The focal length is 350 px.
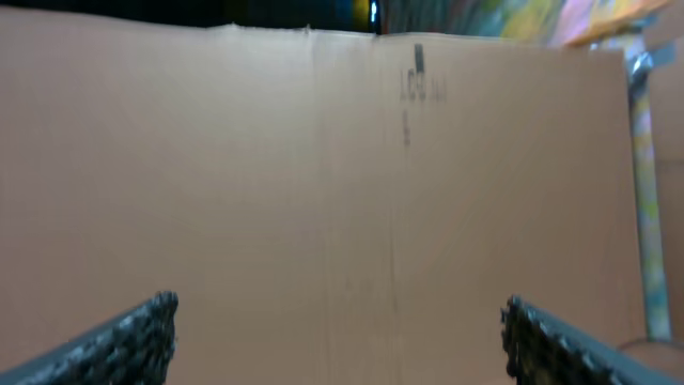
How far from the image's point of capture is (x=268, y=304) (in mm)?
625

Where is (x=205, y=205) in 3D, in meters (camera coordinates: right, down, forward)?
(-0.242, 0.022, 0.610)

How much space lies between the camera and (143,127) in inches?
23.38

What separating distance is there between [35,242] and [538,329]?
692mm

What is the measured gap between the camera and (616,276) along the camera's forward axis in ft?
2.856

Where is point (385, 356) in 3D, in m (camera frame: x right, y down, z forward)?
(0.083, 0.321, 0.680)

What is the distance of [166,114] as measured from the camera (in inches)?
23.85

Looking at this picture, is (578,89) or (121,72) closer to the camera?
(121,72)

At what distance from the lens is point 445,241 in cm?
74.0

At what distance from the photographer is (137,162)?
586 millimetres

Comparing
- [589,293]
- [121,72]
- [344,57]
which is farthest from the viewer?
[589,293]

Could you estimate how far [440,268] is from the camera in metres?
0.731

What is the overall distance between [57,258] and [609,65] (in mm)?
1309

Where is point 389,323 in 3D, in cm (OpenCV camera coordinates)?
(9.2, 25.8, 68.8)

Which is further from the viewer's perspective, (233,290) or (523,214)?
(523,214)

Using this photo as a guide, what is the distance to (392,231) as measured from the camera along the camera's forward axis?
707 millimetres

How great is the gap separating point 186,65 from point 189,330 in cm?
46.5

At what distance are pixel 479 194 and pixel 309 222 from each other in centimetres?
38.9

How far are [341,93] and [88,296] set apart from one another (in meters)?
0.565

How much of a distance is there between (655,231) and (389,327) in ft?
2.544

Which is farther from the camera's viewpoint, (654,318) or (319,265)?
(654,318)

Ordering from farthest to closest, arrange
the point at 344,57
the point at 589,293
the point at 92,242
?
the point at 589,293
the point at 344,57
the point at 92,242

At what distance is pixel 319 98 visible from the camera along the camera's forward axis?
2.258 ft
